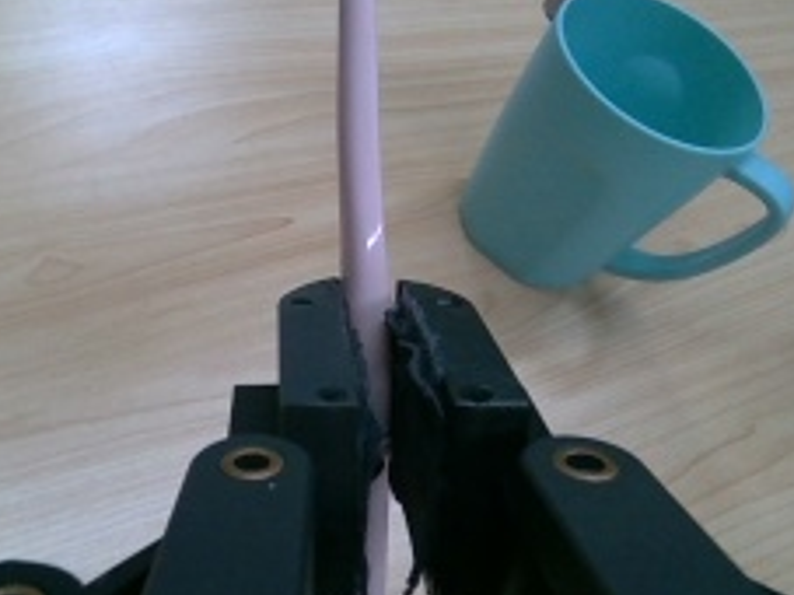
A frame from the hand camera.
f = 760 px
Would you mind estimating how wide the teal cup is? Roughly 111 millimeters.
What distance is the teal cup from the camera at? Roughly 281 millimeters.
